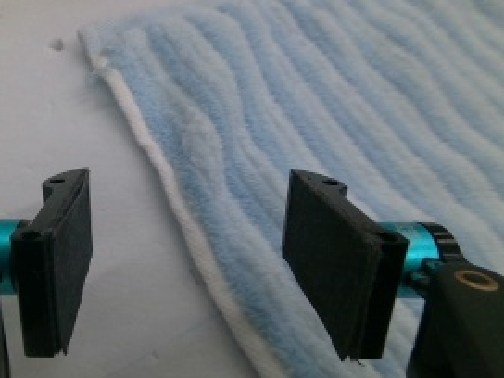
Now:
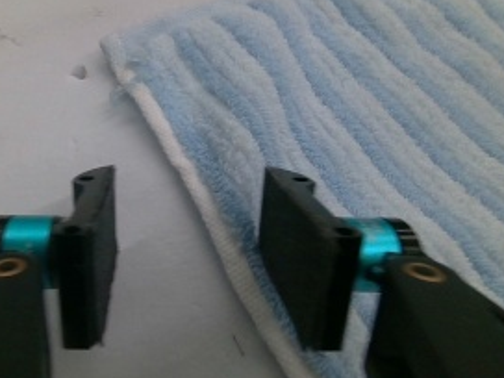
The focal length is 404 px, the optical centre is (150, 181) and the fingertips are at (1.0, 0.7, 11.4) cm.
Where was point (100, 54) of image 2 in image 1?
[77, 43]
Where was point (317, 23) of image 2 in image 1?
[277, 31]
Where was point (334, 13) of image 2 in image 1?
[292, 25]
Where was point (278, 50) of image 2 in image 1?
[240, 49]
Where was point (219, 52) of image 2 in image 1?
[187, 46]
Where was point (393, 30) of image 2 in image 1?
[342, 44]
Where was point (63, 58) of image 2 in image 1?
[42, 31]
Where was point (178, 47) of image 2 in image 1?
[150, 39]
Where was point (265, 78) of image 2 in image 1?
[227, 71]
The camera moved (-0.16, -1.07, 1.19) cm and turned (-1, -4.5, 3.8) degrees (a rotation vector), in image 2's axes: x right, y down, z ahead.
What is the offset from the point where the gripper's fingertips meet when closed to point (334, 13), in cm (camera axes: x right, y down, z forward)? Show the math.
Match in image 1: (292, 25)
Lens distortion: small
With the camera's turn undone = (292, 25) rotated by (1, 4.5, -3.8) degrees = (318, 1)
Shift in x = 318 − 334 = -16 px
Pixels from centre = 318 − 150 = 168 px
Depth = (focal length × move right − pixels from centre × move ahead) ÷ shift = (404 × (-0.16) − 168 × 1.19) ÷ (-16) = (-64.64 − 199.92) ÷ (-16) = -264.56 ÷ (-16) = 16.5 cm
Right of the camera = (x − centre x) × depth ÷ focal length = (334 − 150) × 16.5 ÷ 404 = 7.5 cm
Down from the camera = (y − centre y) × depth ÷ focal length = (13 − 181) × 16.5 ÷ 404 = -6.9 cm
Offset = (right, down, depth) − fingertips = (7.5, -6.9, 16.5) − (1.0, 0.7, 11.4) = (6.5, -7.6, 5.1) cm
If I closed now, would that point be between the fingertips? no
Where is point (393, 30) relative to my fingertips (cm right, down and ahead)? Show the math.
Match in image 1: (342, 44)
Lens distortion: small, but there's too little parallax to triangulate reliably
Depth ≈ 16.6 cm
Right of the camera = (x − centre x) × depth ÷ focal length = (393 − 150) × 16.6 ÷ 404 = 10.0 cm
Down from the camera = (y − centre y) × depth ÷ focal length = (30 − 181) × 16.6 ÷ 404 = -6.2 cm
Offset = (right, down, depth) − fingertips = (10.0, -6.2, 16.6) − (1.0, 0.7, 11.4) = (9.0, -6.9, 5.2) cm
If I closed now, would that point be between the fingertips? no
